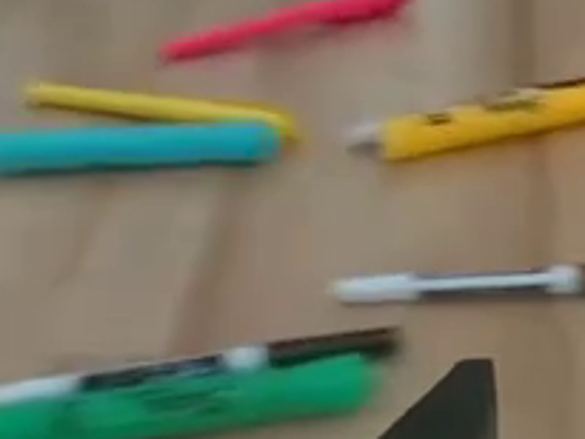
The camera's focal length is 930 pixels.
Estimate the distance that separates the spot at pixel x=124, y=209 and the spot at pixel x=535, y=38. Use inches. Around 8.8 inches.
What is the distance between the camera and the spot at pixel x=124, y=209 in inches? Around 15.7 inches.
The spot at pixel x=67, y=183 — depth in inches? Around 16.4 inches.
